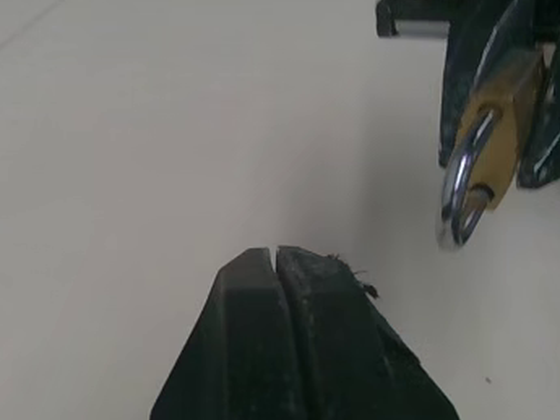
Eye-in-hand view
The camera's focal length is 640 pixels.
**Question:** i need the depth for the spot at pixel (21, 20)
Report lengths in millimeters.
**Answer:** About 432 mm from the camera.

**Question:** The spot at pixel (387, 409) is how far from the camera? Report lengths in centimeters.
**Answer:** Looks like 6.4 cm.

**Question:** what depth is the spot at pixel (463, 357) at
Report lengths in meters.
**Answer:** 0.238 m or so.

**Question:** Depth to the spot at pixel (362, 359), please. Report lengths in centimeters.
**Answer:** The camera is 6.9 cm from the spot at pixel (362, 359).

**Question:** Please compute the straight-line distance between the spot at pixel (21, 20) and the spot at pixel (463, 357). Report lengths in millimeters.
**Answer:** About 364 mm.

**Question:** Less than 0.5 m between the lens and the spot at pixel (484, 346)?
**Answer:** Yes.

